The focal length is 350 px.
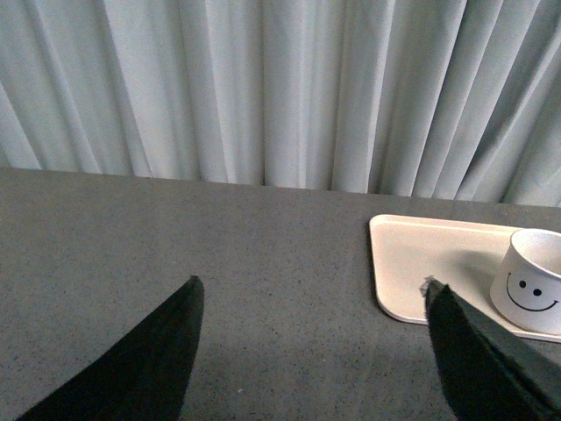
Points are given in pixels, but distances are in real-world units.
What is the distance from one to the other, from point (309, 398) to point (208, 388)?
96 millimetres

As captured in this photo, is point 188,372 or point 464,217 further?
point 464,217

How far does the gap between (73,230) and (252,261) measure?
306 mm

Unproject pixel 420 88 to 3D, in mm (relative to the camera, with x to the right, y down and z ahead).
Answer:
(228, -207, 565)

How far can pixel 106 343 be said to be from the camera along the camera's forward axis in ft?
1.220

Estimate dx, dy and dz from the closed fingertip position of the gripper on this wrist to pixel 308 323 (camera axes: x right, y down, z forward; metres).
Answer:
(0.024, 0.102, 0.298)

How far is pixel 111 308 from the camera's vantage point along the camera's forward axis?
16.37 inches

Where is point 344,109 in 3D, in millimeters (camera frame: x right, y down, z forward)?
(111, -185, 609)

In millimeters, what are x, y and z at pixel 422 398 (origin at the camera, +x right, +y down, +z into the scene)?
(134, 171, 324)

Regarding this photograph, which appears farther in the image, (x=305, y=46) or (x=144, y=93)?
(x=144, y=93)

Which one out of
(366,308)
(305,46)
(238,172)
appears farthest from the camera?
(238,172)

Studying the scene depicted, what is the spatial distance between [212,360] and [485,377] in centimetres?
32.4

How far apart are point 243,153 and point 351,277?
13.70 inches

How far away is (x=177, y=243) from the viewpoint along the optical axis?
535mm

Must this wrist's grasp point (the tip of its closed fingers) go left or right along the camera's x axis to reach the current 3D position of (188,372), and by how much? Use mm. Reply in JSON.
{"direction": "left", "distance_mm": 33}

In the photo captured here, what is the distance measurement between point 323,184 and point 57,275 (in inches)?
18.99

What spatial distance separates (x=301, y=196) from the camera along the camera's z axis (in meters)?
0.686

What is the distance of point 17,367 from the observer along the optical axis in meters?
0.346

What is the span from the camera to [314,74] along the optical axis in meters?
0.594

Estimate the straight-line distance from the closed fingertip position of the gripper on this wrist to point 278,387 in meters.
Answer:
0.271

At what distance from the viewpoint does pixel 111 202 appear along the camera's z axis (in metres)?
0.650

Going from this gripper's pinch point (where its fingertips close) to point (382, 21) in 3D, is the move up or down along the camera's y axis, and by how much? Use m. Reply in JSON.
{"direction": "up", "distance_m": 0.306}

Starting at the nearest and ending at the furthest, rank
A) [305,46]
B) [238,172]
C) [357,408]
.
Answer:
1. [357,408]
2. [305,46]
3. [238,172]

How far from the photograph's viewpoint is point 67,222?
58.4 centimetres

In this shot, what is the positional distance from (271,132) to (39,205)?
44.2 cm

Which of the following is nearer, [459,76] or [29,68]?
[459,76]

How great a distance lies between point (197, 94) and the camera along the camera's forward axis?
2.001 ft
